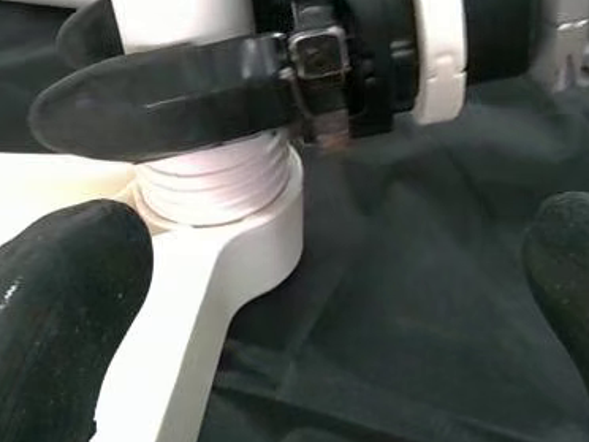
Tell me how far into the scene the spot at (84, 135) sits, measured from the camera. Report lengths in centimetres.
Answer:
Roughly 15.5 cm
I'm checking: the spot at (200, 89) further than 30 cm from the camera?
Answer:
No
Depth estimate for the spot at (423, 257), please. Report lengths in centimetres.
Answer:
Roughly 23.1 cm
